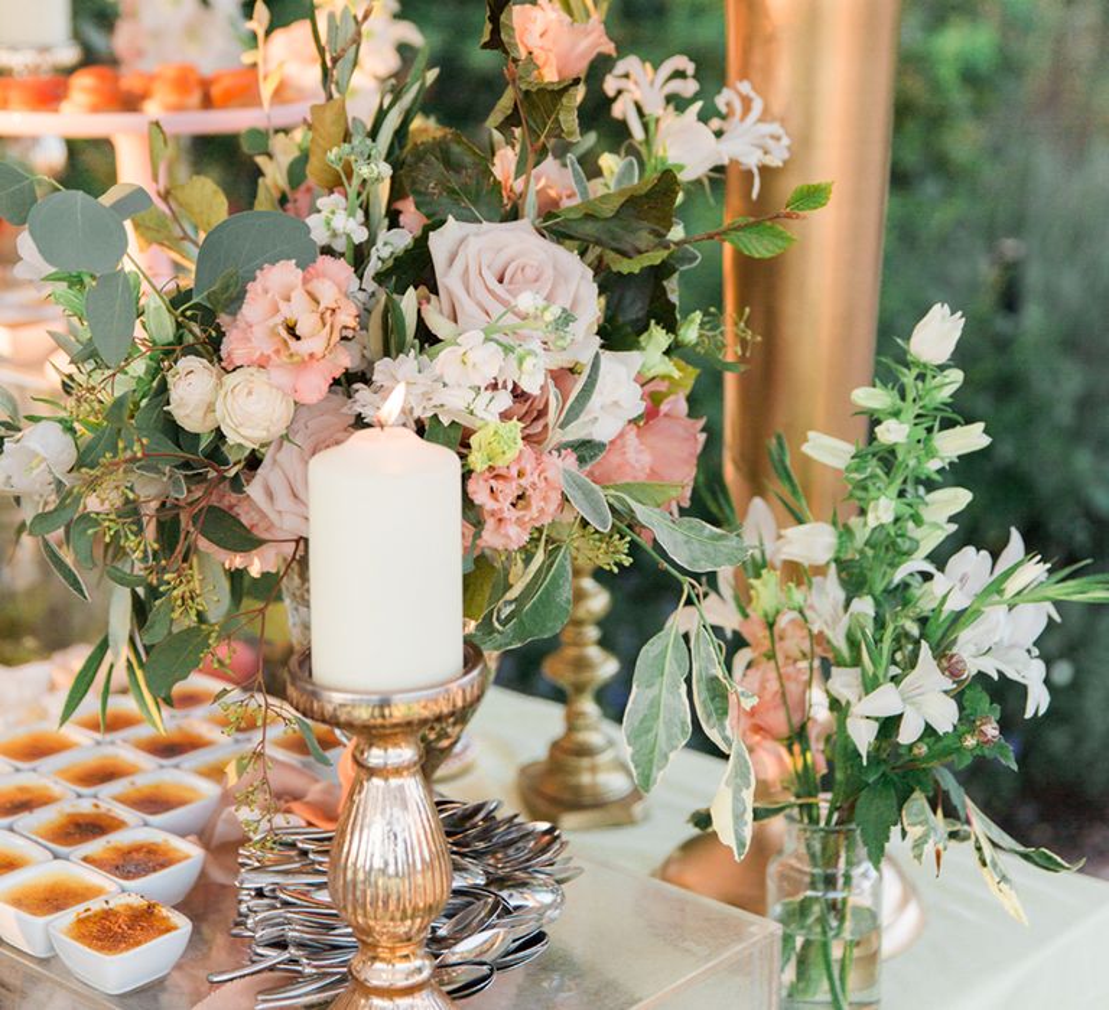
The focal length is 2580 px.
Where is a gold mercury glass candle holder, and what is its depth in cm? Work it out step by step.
Position in the image: (390, 828)
Edges: (390, 1007), (393, 696)
Span in the image = sqrt((393 - 390)^2 + (1007 - 696)^2) = 311 px
Physical span: about 14.8 cm
Depth = focal length * physical span / span in the image = 2580 * 14.8 / 311 = 122.8 cm
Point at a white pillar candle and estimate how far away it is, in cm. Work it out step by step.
Position in the image: (386, 563)
Edges: (386, 427), (386, 693)
Span in the image = 693 - 427 = 266 px
Physical span: about 12.0 cm
Depth = focal length * physical span / span in the image = 2580 * 12.0 / 266 = 116.4 cm
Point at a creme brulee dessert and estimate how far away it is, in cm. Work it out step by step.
Position in the image: (120, 927)
Edges: (65, 934), (175, 922)
Span in the image = sqrt((175 - 65)^2 + (934 - 922)^2) = 111 px
Physical span: about 5.9 cm
Depth = focal length * physical span / span in the image = 2580 * 5.9 / 111 = 137.1 cm
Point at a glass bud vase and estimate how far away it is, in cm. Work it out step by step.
Position in the image: (826, 916)
Edges: (816, 824), (836, 1009)
Span in the image = sqrt((836 - 816)^2 + (1009 - 824)^2) = 186 px
Physical span: about 10.6 cm
Depth = focal length * physical span / span in the image = 2580 * 10.6 / 186 = 147.0 cm
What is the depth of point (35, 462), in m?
1.350
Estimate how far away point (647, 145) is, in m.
1.539
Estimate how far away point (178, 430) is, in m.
1.372
